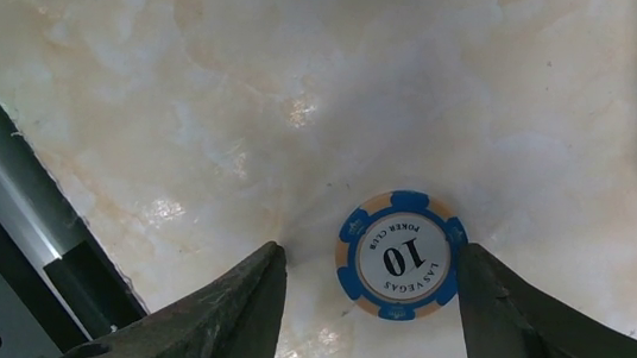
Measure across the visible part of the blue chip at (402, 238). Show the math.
True span ≈ 4.0 cm
Opposite edges: (386, 317), (412, 192)
Span in pixels = sqrt((412 - 386)^2 + (317 - 192)^2) = 128 px
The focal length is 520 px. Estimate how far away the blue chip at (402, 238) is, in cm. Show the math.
Depth = focal length * true span / span in pixels = 520 * 4.0 / 128 = 16.2 cm
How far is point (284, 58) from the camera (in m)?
0.140
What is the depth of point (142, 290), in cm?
15.1
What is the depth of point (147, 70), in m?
0.138
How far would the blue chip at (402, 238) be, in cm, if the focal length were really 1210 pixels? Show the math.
Depth = focal length * true span / span in pixels = 1210 * 4.0 / 128 = 37.8 cm
